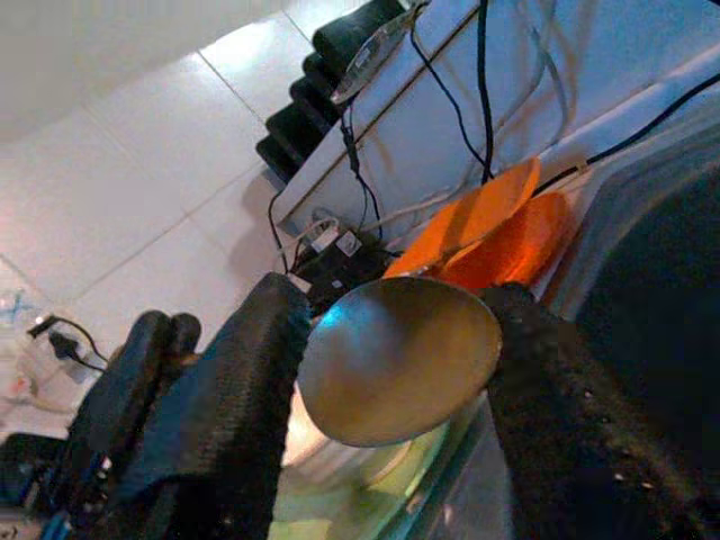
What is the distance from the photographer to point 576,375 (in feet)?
0.223

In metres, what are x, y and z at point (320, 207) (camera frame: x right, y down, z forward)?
(-0.072, -0.108, 0.878)

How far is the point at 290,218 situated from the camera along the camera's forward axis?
38.63 inches

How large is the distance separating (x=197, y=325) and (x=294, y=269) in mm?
669

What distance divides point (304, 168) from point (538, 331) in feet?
2.503

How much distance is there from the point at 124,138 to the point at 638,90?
0.888 meters

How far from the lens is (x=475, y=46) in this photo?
44.2 cm

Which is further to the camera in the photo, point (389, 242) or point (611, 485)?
point (389, 242)

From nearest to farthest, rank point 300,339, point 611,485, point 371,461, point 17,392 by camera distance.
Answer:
point 611,485 → point 300,339 → point 371,461 → point 17,392

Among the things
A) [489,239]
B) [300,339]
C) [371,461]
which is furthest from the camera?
[489,239]

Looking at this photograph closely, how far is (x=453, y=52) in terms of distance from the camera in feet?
1.520

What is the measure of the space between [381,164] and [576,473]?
2.066ft

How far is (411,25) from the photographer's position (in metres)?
0.480

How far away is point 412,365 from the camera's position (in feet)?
0.305

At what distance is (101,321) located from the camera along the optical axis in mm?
811

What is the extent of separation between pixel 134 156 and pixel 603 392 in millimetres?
1002

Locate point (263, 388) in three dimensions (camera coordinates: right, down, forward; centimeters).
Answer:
(-1.4, 1.9, 6.7)

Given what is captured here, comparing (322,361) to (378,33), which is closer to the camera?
(322,361)

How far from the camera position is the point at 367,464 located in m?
0.248

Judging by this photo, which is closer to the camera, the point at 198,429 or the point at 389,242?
the point at 198,429

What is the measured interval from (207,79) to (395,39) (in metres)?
0.679

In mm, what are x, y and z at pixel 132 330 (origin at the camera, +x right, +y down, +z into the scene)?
(-92, 27, 186)

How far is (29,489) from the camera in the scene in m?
0.185
